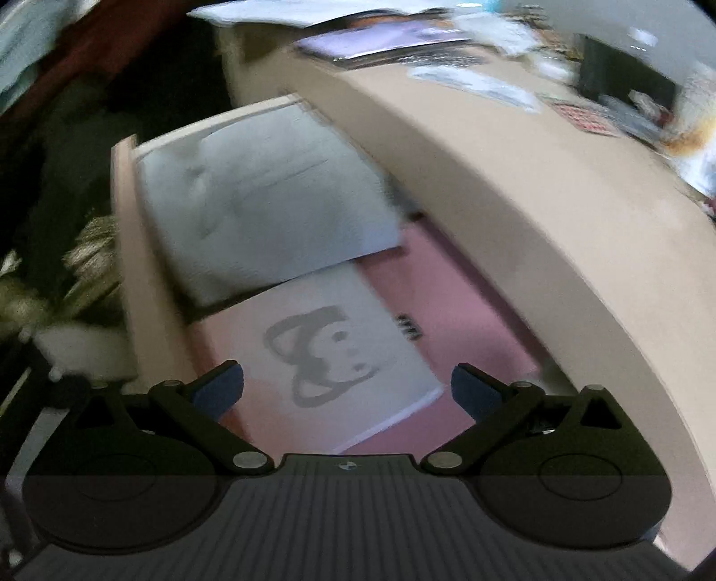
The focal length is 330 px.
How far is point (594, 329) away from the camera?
111mm

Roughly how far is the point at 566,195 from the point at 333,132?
0.163 m

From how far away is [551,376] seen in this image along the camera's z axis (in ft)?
0.614

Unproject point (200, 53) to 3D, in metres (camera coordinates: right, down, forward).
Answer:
(-0.223, -0.348, 0.377)

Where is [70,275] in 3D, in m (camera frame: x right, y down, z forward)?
(-0.370, -0.014, 0.332)

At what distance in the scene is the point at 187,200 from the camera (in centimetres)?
21.0

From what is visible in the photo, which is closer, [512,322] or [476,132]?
[476,132]

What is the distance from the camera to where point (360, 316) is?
7.04 inches

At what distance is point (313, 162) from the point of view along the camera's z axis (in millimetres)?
211

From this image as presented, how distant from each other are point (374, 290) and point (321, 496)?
0.482 feet

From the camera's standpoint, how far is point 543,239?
12.1cm

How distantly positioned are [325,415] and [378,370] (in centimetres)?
3.5

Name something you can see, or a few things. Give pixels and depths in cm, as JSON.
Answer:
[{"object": "white sheet", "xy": [339, 352], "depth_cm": 16.7}, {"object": "folded white cloth", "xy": [259, 201], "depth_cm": 20.1}]

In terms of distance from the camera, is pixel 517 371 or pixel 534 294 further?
pixel 517 371

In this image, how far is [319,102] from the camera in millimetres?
229

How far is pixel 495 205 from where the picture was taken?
0.449ft

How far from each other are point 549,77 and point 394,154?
0.242 m

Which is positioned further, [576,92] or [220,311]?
[576,92]
